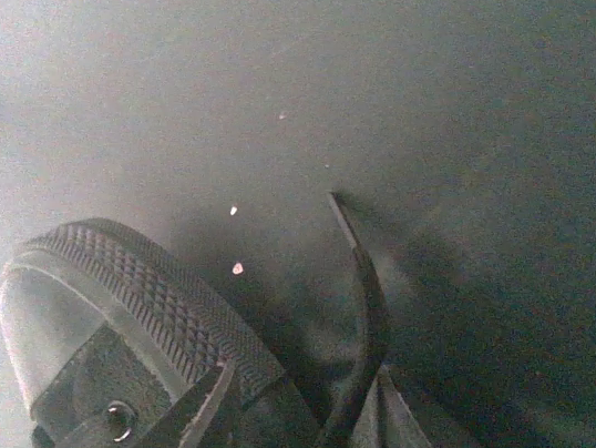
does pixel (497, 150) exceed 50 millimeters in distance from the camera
yes
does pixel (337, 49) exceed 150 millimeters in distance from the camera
no
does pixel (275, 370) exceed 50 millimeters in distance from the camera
yes
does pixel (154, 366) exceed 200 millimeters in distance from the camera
no
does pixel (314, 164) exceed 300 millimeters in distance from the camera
no
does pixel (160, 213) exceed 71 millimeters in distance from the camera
yes
